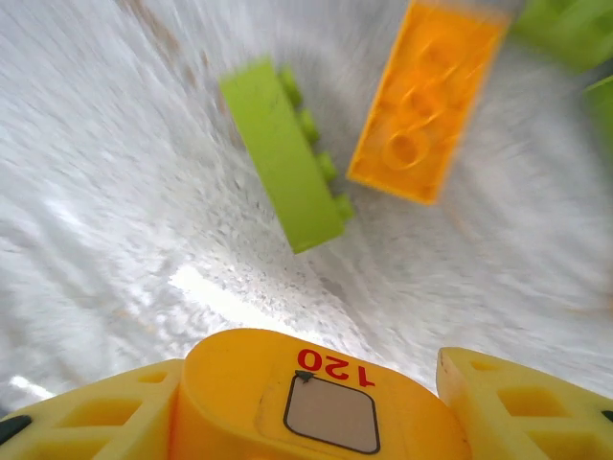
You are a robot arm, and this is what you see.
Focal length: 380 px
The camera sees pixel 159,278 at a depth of 16.6 centimetres.
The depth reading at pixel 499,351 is 15.2 centimetres.
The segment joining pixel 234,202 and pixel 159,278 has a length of 4.8 centimetres.
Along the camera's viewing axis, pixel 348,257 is 15.6 centimetres out.
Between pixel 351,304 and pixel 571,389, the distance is 9.3 centimetres.
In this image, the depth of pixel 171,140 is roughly 15.9 centimetres.
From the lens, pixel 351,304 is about 15.7 centimetres away.
